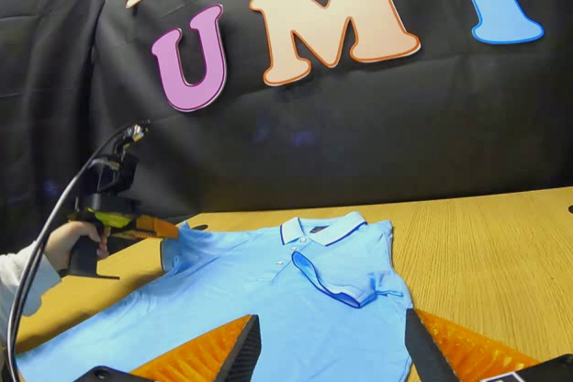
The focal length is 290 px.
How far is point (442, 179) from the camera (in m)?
0.60
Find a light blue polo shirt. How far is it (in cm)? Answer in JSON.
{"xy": [303, 274], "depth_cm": 38.8}
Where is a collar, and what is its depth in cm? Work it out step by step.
Position in the image: (340, 226)
Edges: (281, 234), (359, 226)
Size in the image = √((359 − 281)² + (234 − 226)²) = 78 px
True size ≈ 14.4 cm
Depth = focal length × true size / size in the image = 290 × 14.4 / 78 = 53.5 cm
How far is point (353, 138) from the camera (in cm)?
63.2
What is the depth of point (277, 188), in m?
0.74
